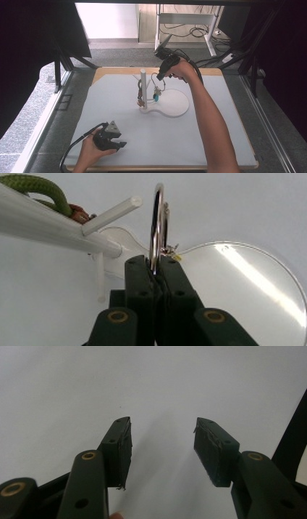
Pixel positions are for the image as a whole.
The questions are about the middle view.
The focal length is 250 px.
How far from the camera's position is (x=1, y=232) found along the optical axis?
9.9cm

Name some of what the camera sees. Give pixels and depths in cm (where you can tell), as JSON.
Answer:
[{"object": "upright post", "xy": [0, 207], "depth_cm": 8.7}, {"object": "short peg", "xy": [113, 214], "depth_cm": 14.8}, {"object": "metal key ring", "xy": [157, 219]}]

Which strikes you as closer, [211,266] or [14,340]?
[211,266]

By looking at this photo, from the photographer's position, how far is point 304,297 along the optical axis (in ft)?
0.913

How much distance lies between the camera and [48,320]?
30.9 centimetres

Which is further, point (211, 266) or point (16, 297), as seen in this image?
point (16, 297)

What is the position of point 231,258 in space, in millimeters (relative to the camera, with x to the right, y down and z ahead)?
(85, -1, 288)

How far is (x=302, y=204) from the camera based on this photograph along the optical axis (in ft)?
0.939

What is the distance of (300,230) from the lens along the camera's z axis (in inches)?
11.24

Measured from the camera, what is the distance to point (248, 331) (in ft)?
0.928

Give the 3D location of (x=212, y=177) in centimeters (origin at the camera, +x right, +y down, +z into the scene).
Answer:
(6.7, -9.5, 29.6)

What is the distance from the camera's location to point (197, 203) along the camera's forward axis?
296 mm

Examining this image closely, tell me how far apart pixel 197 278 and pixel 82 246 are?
152 millimetres

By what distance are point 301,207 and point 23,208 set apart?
0.934 ft

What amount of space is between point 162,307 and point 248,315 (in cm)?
22.4

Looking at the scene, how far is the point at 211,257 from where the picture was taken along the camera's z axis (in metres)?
0.290

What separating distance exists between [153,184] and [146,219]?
4.2 cm
